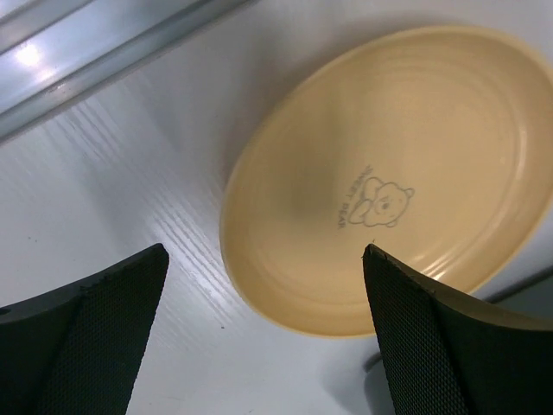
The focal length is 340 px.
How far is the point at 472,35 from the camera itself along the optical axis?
0.494ft

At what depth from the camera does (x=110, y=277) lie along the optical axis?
103 millimetres

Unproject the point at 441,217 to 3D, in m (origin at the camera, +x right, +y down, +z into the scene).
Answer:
(0.108, 0.004, 0.221)

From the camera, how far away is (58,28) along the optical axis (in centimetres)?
13.6

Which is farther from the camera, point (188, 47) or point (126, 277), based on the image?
point (188, 47)

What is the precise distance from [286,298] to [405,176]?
0.107 metres

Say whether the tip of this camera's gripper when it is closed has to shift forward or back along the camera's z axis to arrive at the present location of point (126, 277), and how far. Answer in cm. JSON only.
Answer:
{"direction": "back", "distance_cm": 4.1}

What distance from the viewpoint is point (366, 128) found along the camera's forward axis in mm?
178

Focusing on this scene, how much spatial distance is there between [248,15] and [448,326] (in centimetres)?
13.7

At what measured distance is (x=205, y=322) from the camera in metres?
0.241

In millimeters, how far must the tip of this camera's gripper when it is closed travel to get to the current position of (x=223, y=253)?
46

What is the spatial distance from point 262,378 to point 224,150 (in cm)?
21.3

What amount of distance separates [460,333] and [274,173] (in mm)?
126

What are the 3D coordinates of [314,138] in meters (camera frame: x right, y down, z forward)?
(0.019, -0.037, 0.174)

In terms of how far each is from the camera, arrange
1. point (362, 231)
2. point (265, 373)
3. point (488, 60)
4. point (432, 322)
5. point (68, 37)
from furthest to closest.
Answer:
1. point (265, 373)
2. point (362, 231)
3. point (488, 60)
4. point (68, 37)
5. point (432, 322)

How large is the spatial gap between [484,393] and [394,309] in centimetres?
4.3

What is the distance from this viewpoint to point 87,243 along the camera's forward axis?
7.46 inches

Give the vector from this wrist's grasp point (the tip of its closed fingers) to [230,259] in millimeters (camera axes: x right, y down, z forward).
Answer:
(-20, 11, 43)

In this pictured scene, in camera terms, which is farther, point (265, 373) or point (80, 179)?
point (265, 373)

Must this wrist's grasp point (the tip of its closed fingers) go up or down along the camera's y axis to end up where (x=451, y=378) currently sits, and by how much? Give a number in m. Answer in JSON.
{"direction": "down", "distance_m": 0.019}

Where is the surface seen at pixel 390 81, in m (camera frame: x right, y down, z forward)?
(0.056, -0.064, 0.168)

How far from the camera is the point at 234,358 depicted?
0.271m

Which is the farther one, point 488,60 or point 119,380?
point 488,60

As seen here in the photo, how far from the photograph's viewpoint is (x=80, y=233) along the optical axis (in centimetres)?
18.5

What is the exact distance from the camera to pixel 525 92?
18.1 cm

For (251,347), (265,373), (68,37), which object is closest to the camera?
(68,37)

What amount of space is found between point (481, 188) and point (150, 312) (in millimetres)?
204
